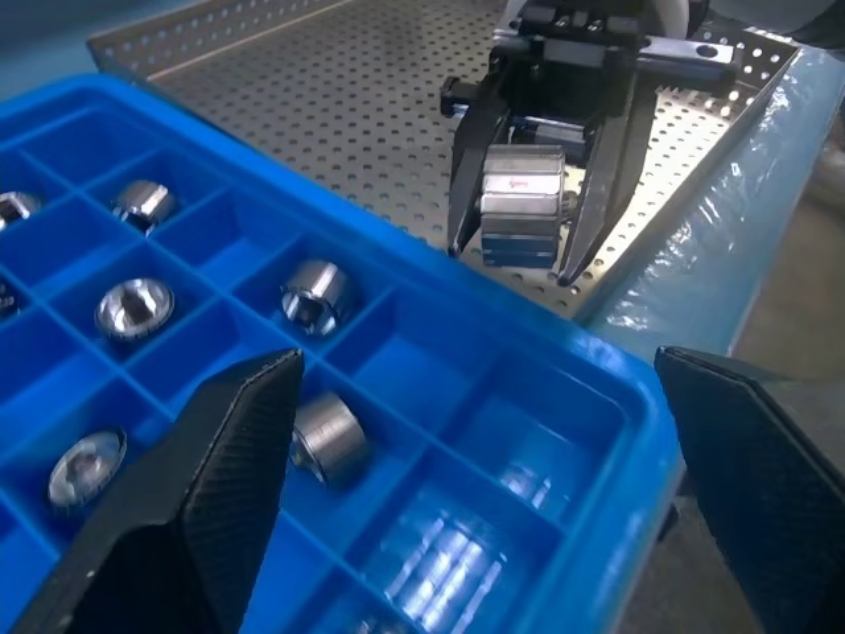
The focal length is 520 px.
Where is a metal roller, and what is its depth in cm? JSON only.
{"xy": [330, 448], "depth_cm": 19.0}
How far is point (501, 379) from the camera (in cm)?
22.4
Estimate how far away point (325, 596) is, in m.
0.166
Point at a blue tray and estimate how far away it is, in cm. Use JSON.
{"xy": [506, 507], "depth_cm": 18.4}
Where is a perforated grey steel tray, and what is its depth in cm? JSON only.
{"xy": [326, 85], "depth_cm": 42.5}
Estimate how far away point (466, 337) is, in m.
0.222
